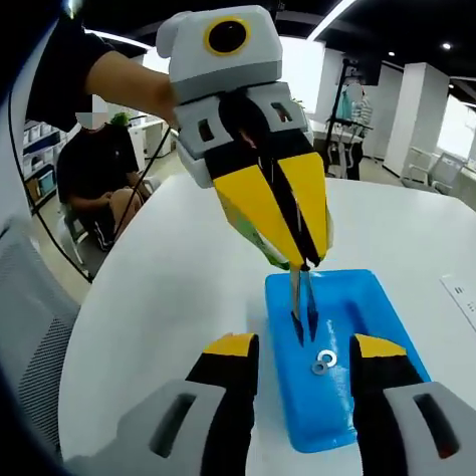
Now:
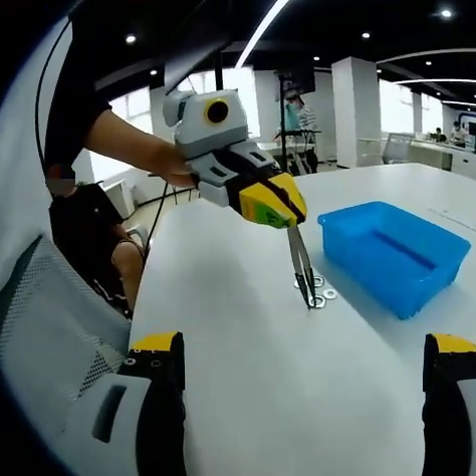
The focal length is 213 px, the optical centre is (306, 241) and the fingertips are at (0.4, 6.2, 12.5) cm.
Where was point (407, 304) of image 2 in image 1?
[312, 442]
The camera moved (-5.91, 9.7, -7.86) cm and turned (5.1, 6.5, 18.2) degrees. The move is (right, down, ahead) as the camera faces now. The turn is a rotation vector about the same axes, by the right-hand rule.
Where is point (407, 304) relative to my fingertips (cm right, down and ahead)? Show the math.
Same point in image 1: (312, 442)
Lens distortion: too large to triangulate
Depth ≈ 17.0 cm
Right of the camera ≈ 9.1 cm
Down from the camera ≈ 5.7 cm
Offset = (right, down, depth) - fingertips = (9.1, 5.7, 17.0) - (0.4, 6.2, 12.5) = (8.7, -0.5, 4.5) cm
Would the fingertips close on that exact spot? no
